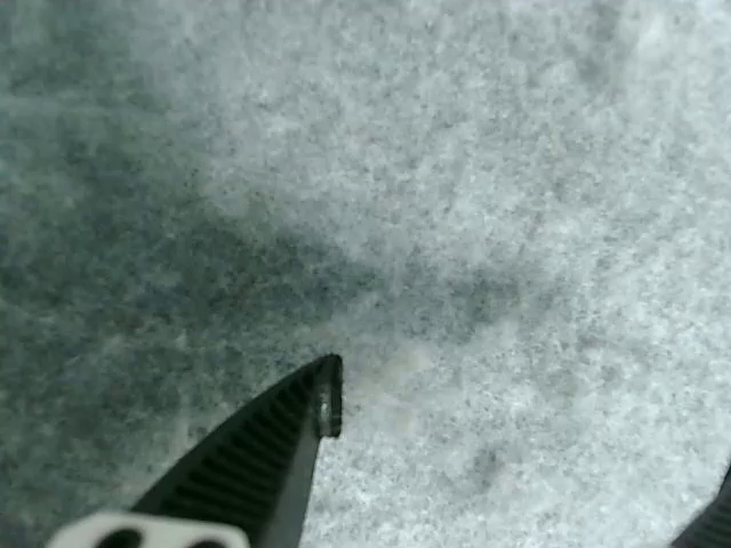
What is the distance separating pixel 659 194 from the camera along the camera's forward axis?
0.153m

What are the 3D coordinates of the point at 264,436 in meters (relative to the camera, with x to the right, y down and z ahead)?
(-0.020, 0.029, 0.091)

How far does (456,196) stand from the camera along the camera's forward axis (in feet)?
0.454

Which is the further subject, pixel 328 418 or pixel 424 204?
pixel 424 204

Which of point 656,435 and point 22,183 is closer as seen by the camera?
point 22,183

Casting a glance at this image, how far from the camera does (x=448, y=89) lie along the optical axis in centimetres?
13.9

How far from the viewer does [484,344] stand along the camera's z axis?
139 millimetres

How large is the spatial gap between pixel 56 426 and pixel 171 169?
6.2cm

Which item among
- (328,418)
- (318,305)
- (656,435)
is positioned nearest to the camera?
(328,418)

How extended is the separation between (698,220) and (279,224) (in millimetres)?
124

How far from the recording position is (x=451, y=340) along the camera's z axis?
0.137 metres

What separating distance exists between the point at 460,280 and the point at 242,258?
5.7 cm

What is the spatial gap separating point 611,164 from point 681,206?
0.026m

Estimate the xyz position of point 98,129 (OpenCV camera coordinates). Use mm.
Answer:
(-64, -33, 119)

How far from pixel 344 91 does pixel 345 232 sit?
36mm

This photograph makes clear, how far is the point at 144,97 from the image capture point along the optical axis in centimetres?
12.1

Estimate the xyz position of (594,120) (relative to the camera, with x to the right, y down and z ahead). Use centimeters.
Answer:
(6.2, -4.4, 14.9)

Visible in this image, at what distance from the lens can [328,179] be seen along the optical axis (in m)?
0.131

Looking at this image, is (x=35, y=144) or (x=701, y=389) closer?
(x=35, y=144)

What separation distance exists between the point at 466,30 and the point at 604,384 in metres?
0.106

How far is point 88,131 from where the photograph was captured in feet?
0.387

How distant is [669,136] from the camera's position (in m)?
0.155

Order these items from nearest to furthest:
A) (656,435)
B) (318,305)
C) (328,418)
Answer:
(328,418) → (318,305) → (656,435)
